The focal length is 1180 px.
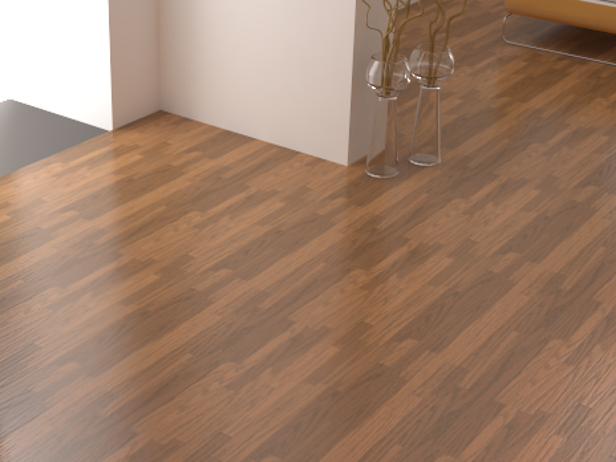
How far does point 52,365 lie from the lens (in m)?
3.83

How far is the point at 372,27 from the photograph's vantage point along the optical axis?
5.18 metres

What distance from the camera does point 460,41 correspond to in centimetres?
707

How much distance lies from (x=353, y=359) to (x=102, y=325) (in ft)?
2.86

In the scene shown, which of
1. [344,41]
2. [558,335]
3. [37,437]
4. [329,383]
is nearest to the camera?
[37,437]

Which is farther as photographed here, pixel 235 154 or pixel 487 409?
pixel 235 154

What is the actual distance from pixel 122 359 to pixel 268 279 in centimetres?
73

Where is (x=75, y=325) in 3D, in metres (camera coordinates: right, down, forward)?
(-0.80, 0.32, 4.05)

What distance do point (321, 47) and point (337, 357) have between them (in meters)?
1.76

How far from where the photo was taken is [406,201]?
16.5 ft

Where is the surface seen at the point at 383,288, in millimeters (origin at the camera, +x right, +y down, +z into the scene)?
(275, 211, 4357)

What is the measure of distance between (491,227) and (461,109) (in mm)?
1355

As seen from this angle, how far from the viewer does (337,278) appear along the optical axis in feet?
14.5

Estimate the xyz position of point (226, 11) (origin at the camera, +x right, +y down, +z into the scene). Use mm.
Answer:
(-381, -1023, 5426)

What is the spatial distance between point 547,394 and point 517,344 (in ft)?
0.98

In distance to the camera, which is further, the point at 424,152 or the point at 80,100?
the point at 80,100

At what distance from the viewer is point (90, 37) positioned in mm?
5499

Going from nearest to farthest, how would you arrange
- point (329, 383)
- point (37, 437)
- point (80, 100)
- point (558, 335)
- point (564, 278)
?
point (37, 437), point (329, 383), point (558, 335), point (564, 278), point (80, 100)

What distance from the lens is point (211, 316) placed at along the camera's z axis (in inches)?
163

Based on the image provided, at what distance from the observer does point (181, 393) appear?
3719 millimetres

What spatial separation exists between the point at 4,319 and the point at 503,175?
7.73ft

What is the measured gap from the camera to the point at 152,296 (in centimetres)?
425

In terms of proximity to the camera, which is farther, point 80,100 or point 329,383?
point 80,100
